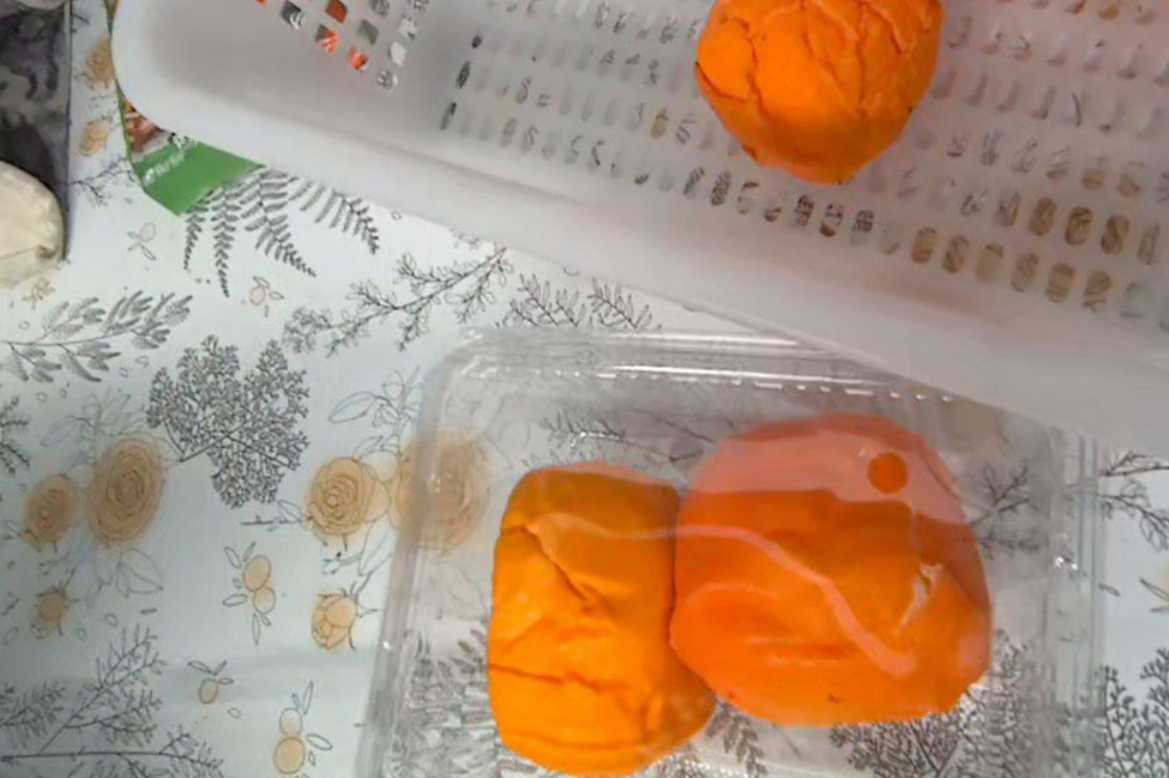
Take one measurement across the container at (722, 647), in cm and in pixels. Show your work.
True span ~ 21.2 cm
Opposite edges: (398, 550), (1089, 757)
Span in pixels = sqrt((1089 - 398)**2 + (757 - 550)**2) = 721 px
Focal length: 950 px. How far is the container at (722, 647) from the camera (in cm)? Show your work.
Depth = focal length * true span / span in pixels = 950 * 21.2 / 721 = 27.9 cm
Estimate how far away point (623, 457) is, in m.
0.304
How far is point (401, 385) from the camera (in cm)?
34.3
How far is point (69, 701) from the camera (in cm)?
36.5
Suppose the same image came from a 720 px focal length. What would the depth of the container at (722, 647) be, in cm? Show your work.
Depth = focal length * true span / span in pixels = 720 * 21.2 / 721 = 21.2 cm
